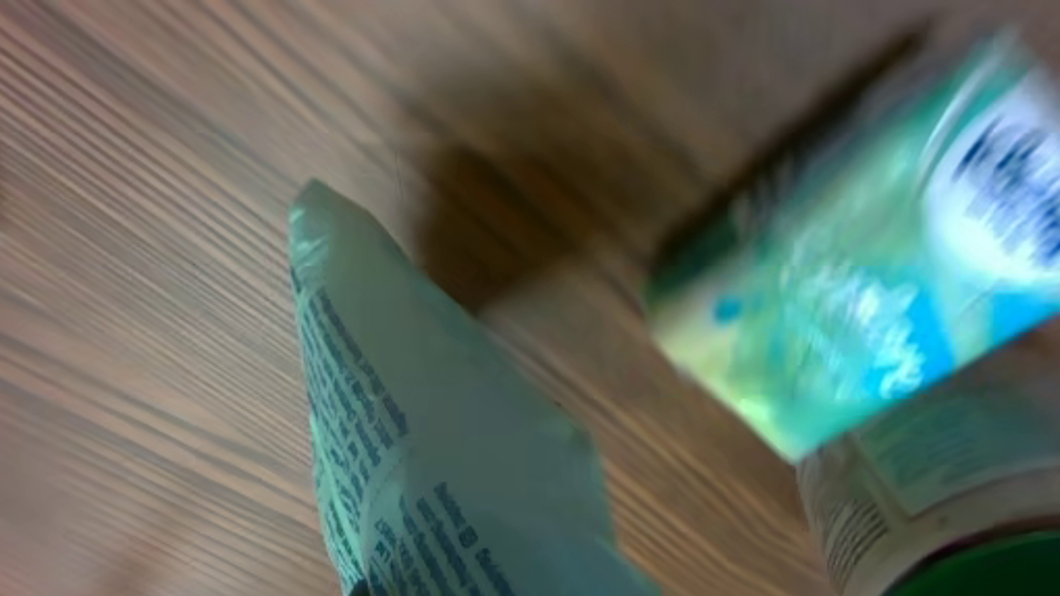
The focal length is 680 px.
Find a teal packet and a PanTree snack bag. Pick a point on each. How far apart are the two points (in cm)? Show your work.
Teal packet: at (921, 239), depth ≈ 11.7 cm
PanTree snack bag: at (458, 480), depth ≈ 7.7 cm
Offset across the image ≈ 8.9 cm
Depth offset = 11.7 - 7.7 = 4.0 cm
Total distance = √(offset across the image² + depth offset²) = √(8.9² + 4.0²) = 9.8 cm
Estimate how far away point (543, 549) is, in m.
0.070
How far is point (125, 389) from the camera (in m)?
0.216
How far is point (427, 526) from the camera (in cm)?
7.6
